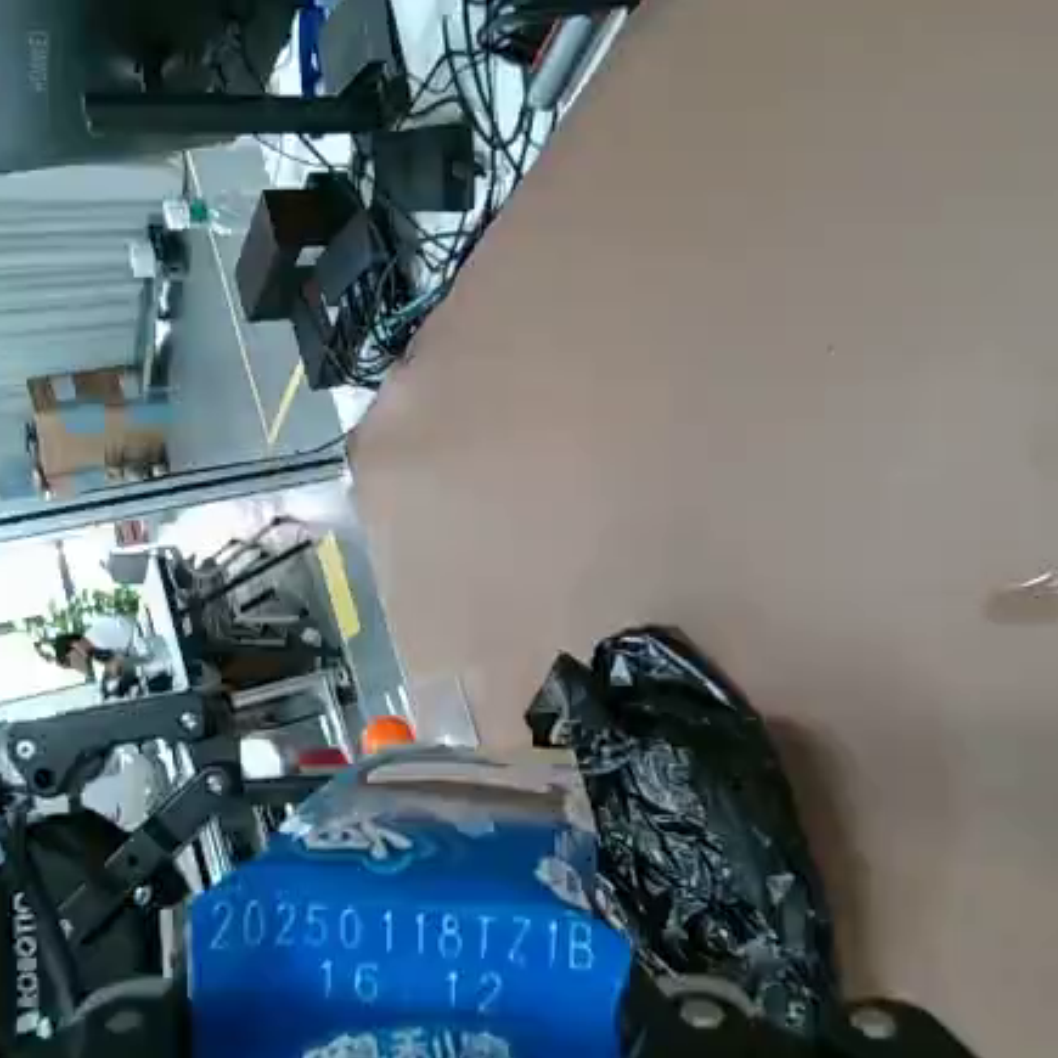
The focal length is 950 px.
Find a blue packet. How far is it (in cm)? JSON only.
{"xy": [407, 978], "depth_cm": 11.7}
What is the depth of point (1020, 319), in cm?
47.9
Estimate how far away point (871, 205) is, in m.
0.54
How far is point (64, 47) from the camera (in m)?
0.95
